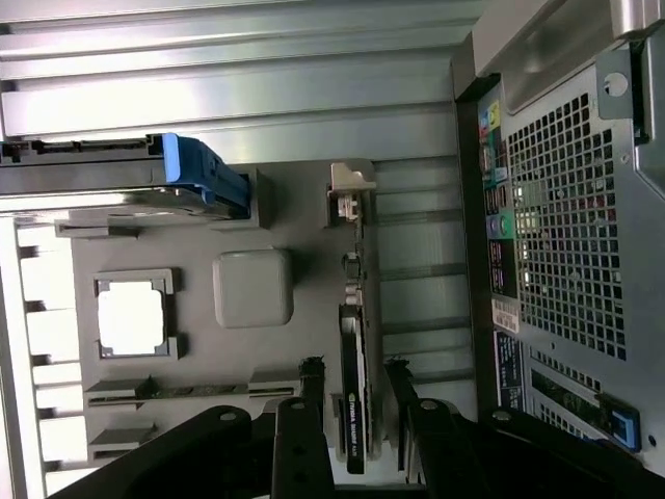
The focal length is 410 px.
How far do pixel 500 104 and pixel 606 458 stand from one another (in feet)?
0.715

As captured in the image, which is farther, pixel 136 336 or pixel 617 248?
pixel 136 336

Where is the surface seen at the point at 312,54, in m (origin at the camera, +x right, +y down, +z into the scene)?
(-0.014, -0.145, 0.295)

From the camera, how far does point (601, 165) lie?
16.8 cm

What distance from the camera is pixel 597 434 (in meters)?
0.183

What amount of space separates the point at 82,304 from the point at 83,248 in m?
0.039

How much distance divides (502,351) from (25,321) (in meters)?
0.348

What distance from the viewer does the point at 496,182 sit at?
0.263m

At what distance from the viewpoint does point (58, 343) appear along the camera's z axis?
0.985 ft

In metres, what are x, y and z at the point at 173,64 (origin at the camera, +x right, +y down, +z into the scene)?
(-0.115, -0.138, 0.295)

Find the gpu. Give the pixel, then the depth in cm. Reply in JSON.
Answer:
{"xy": [354, 394], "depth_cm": 22.2}

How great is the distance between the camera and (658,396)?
14.7 centimetres

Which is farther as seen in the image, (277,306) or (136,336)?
(136,336)

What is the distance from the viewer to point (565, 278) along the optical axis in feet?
0.647

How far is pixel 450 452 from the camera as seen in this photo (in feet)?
0.272

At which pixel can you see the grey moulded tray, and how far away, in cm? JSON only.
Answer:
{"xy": [312, 240], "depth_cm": 29.3}

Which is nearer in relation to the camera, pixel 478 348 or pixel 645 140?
pixel 645 140

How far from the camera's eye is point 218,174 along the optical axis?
7.06 inches

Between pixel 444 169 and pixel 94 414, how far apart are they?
30.9 cm
